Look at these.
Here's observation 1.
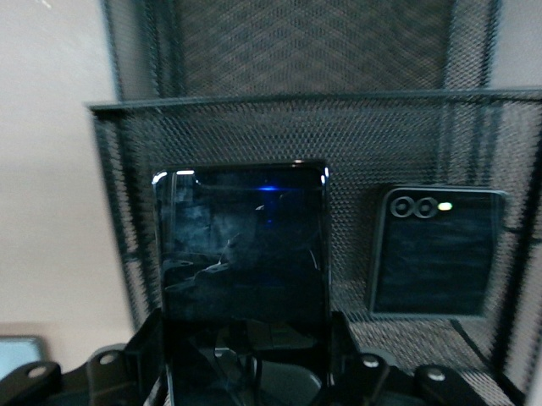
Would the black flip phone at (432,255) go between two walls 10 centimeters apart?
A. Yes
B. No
A
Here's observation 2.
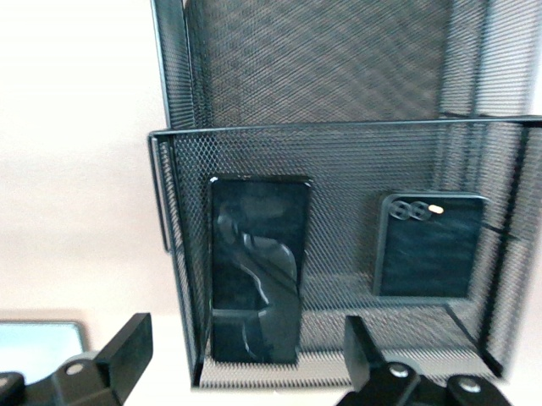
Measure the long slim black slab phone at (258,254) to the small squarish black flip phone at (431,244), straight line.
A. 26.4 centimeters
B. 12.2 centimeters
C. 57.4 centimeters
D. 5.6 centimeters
B
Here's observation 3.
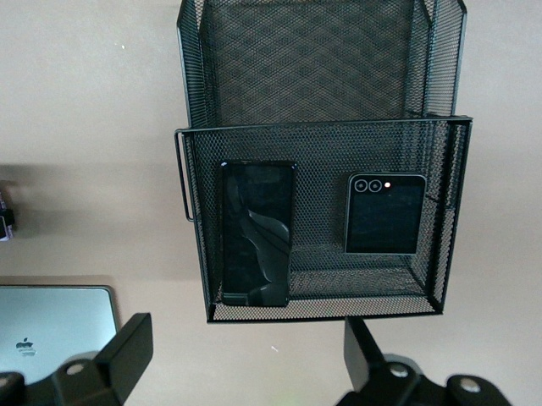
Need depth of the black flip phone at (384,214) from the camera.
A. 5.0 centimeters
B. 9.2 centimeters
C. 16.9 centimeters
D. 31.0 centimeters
D
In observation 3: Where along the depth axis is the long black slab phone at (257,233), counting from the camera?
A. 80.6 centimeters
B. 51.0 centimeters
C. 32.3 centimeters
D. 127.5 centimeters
C
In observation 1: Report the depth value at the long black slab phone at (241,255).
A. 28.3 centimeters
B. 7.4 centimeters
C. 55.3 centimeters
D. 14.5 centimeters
D
